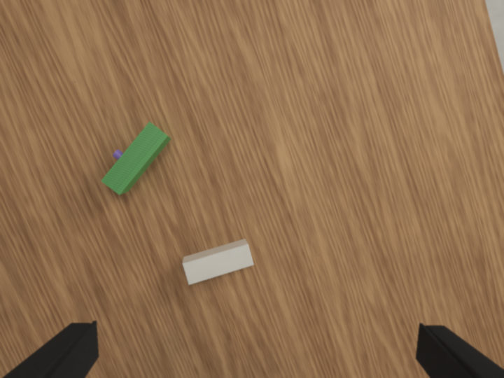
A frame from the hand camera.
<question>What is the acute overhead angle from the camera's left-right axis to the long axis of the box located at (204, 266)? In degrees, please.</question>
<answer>15°.</answer>
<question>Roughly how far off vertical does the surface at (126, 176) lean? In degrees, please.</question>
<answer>90°.</answer>
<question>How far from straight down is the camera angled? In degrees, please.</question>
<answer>9°.</answer>
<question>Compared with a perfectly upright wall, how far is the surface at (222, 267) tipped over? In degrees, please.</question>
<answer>90°.</answer>
